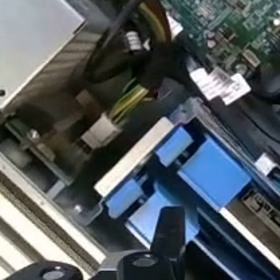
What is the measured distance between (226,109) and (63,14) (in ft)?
0.40

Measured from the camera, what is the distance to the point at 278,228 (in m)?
0.24

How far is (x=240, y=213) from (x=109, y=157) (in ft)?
0.23

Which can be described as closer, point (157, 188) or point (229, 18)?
point (157, 188)

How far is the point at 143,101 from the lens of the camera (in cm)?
31.4

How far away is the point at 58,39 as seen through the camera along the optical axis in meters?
0.22

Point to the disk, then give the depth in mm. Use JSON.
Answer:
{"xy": [205, 174], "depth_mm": 235}

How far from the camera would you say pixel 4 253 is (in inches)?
16.55

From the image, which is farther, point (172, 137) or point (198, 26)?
point (198, 26)

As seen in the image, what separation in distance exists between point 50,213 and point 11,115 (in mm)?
58

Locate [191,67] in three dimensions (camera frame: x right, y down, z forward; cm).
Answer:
(3.0, -4.3, 31.1)

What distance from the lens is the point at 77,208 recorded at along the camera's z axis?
0.24 metres

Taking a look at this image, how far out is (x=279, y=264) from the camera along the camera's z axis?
0.24 metres

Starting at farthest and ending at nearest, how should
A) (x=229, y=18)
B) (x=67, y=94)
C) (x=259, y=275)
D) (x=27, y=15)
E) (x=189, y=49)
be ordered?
(x=229, y=18), (x=67, y=94), (x=189, y=49), (x=259, y=275), (x=27, y=15)

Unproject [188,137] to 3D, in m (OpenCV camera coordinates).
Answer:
(0.021, -0.001, 0.230)

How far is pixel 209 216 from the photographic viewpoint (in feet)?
0.89

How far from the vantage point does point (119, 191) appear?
0.786 feet

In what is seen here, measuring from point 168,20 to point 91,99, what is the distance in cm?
9.5
